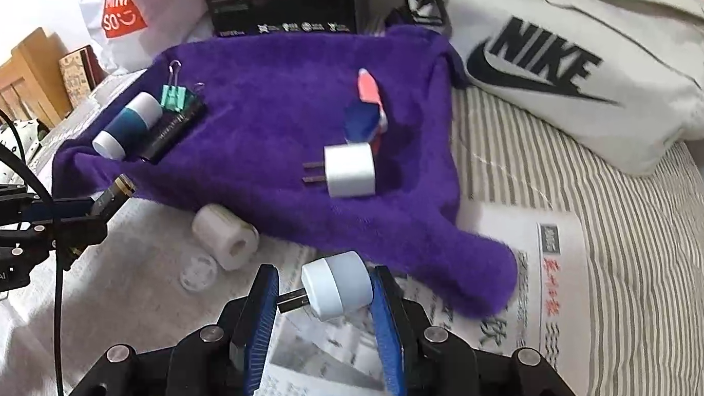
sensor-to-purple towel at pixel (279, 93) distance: 0.290 m
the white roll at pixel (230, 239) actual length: 0.042 m
